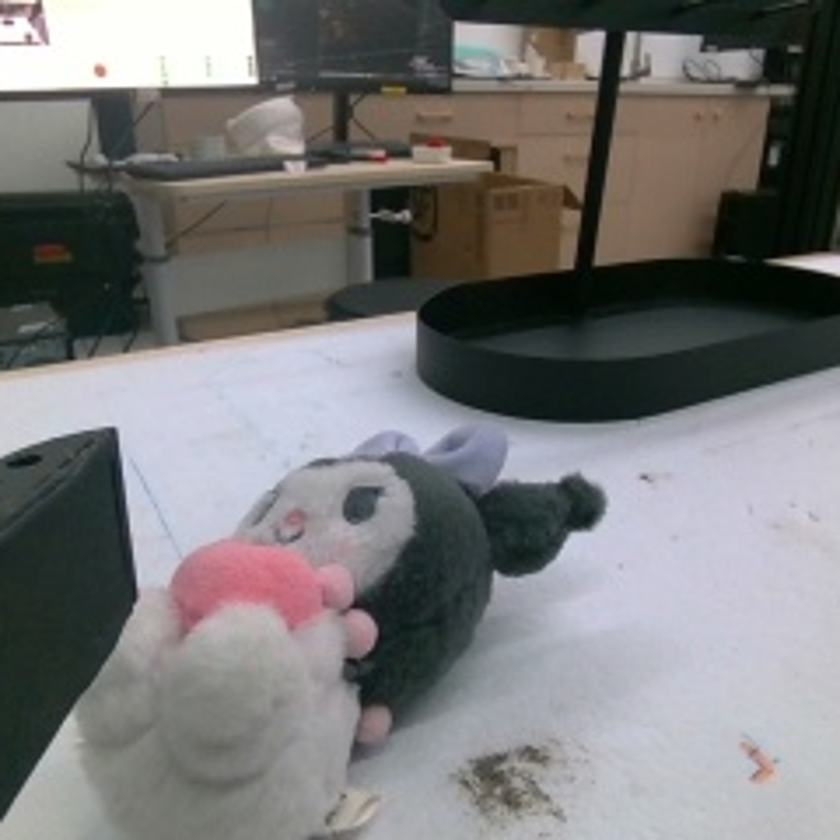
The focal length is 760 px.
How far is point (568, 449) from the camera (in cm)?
31.7
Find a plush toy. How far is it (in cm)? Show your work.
Location: (404, 516)
Edges: (322, 459), (481, 616)
Size in pixels = √((481 - 322)² + (616 - 459)²) = 223 px
Physical size ≈ 5.3 cm
Distance = focal length · physical size / size in pixels = 760 · 5.3 / 223 = 18.1 cm
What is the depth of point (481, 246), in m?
2.215
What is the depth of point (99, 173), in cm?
152.7
